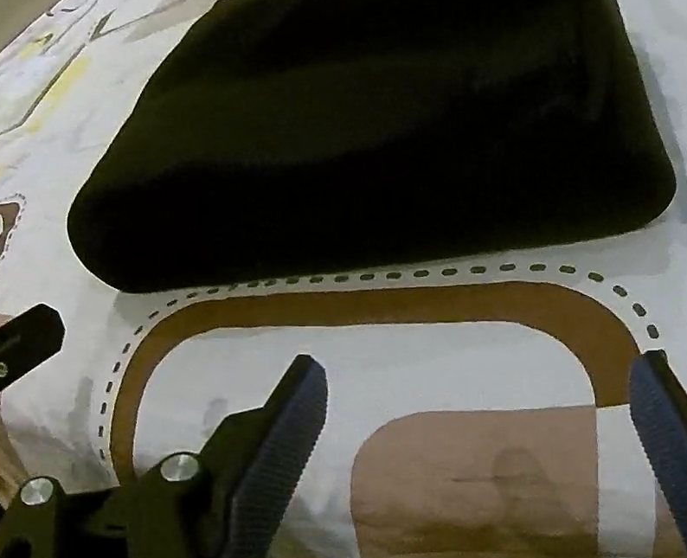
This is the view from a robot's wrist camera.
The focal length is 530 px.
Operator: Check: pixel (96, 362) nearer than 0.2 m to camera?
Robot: no
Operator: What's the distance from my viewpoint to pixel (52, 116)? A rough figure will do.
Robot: Its depth is about 56 cm.
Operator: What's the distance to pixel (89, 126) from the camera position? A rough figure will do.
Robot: It's 49 cm away.
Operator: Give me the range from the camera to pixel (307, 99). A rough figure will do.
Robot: The camera is 24 cm from pixel (307, 99).
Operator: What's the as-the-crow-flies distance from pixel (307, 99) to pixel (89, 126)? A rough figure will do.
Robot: Estimated: 35 cm.
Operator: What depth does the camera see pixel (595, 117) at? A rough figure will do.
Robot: I'd estimate 18 cm.
